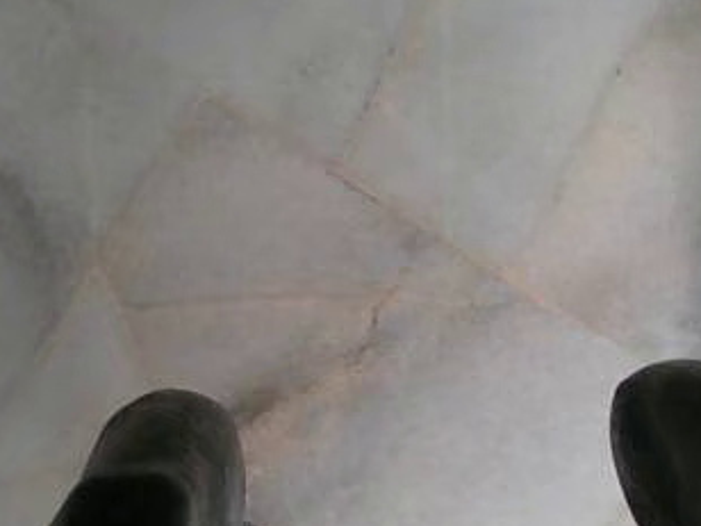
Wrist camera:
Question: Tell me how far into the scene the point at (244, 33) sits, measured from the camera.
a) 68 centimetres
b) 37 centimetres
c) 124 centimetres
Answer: a

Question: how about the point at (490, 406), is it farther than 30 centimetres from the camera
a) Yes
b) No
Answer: a

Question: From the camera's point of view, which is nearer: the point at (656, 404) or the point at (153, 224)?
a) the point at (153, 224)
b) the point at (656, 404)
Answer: b

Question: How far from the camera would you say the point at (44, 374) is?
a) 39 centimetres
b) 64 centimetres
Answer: b

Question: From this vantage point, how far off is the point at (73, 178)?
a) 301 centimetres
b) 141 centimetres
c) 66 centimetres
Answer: c

